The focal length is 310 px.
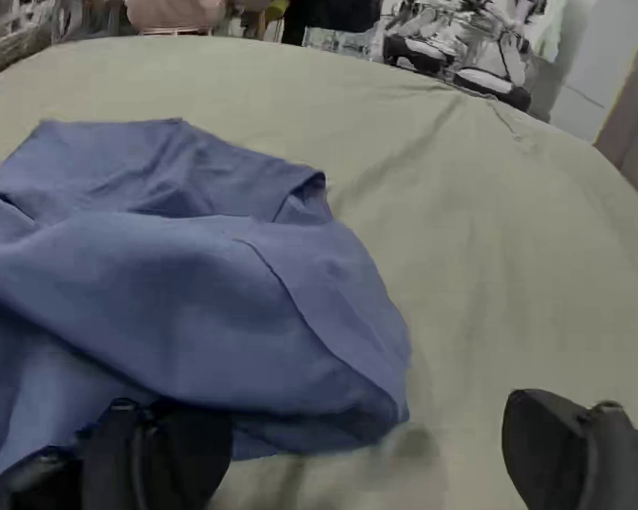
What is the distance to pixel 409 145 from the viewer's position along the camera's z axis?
315 mm

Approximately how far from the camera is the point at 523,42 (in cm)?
182.4

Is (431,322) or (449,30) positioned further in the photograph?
(449,30)

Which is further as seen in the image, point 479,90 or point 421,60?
point 421,60

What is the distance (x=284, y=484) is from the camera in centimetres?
9.7

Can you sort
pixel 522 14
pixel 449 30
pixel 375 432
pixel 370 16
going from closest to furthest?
1. pixel 375 432
2. pixel 370 16
3. pixel 522 14
4. pixel 449 30

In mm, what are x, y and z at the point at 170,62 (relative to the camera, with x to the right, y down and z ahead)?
(-276, -331, 447)

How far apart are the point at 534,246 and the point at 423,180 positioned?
116mm

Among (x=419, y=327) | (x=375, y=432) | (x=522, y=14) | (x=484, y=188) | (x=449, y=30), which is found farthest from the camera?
(x=449, y=30)

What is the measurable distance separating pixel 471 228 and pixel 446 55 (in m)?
3.756

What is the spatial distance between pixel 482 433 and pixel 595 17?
3172 mm

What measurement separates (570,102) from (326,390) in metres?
3.151

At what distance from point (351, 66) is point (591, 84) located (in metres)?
2.747

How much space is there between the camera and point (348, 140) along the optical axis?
294 mm

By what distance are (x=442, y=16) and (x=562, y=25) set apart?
52.65 inches

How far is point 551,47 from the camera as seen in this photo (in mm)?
1998

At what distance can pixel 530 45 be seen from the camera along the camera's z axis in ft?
6.281

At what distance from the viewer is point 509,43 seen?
186.8 cm

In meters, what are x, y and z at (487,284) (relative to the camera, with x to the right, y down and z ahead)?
(0.110, 0.020, 0.183)

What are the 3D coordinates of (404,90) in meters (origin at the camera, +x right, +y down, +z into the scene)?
(0.146, -0.299, 0.495)

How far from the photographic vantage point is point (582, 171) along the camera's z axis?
0.414 meters

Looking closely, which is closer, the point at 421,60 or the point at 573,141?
the point at 573,141

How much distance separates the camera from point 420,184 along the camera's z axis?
25.5 centimetres
